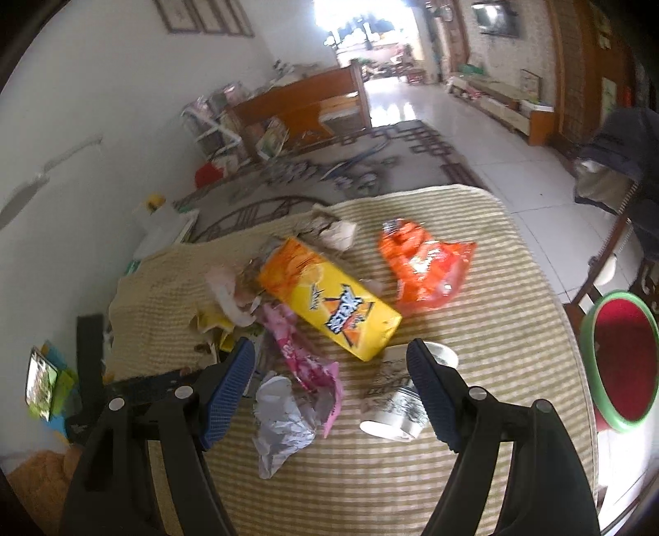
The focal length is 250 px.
From the lens, the pink foil wrapper at pixel [304, 363] is about 9.3 inches away.
The camera sees the spot at pixel [470, 310] at a depth of 9.5 inches.
The camera sees the spot at pixel [304, 263] at a depth of 9.3 inches.
Of the spot at pixel [377, 269] and the spot at pixel [342, 319], nearest the camera position is the spot at pixel [342, 319].
